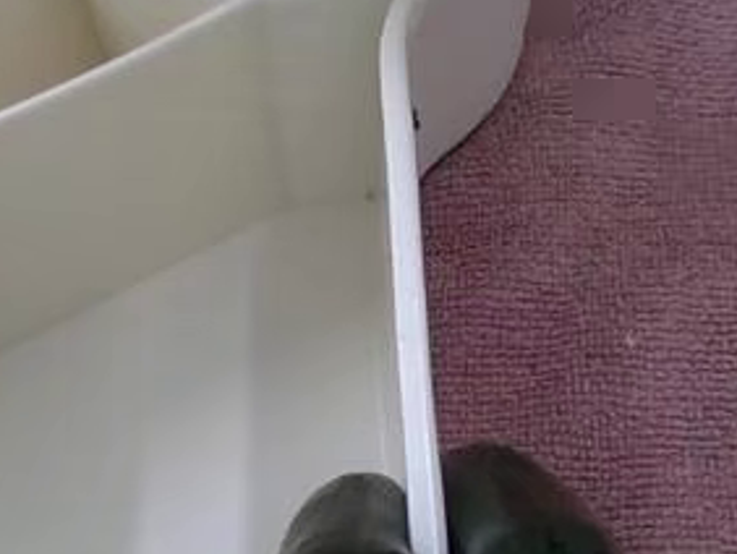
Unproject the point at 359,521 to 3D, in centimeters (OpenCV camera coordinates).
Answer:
(-0.1, 1.8, 7.5)

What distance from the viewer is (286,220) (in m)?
0.156

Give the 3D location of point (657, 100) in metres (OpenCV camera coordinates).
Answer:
(0.040, -0.024, 0.153)

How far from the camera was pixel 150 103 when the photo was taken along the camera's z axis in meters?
0.134

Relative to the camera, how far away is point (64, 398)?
0.481 feet

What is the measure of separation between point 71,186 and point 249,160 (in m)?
0.024

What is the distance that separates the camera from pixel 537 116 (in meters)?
0.154

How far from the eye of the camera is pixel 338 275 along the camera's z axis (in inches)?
5.90

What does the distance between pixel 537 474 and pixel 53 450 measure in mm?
80

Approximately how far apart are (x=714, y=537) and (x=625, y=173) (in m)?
0.051

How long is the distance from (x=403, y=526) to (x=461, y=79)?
80 mm

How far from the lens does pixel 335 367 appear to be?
0.143m

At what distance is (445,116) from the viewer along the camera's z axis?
147 mm

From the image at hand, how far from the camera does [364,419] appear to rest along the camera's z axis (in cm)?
13.8

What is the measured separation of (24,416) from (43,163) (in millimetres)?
36

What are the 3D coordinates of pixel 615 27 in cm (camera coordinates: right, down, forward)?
(3.5, -3.6, 16.1)

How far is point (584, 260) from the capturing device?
142 mm
